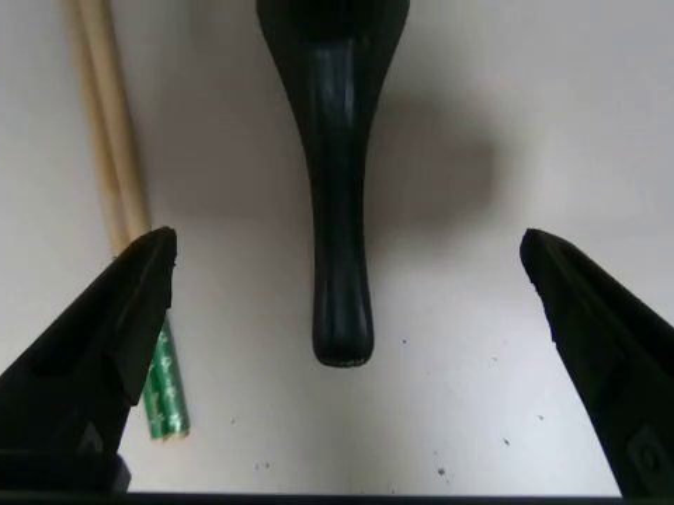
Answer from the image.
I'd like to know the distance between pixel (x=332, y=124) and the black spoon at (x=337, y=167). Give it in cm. ~1.1 cm
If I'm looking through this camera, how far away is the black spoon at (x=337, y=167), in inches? That's 4.9 in.
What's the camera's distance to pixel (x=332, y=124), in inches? It's roughly 4.7 in from the lens.
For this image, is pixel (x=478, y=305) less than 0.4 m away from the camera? yes
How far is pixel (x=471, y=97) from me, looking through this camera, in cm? Roughly 15.6 cm.
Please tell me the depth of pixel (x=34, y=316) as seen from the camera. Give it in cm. Maybe 17.0 cm.
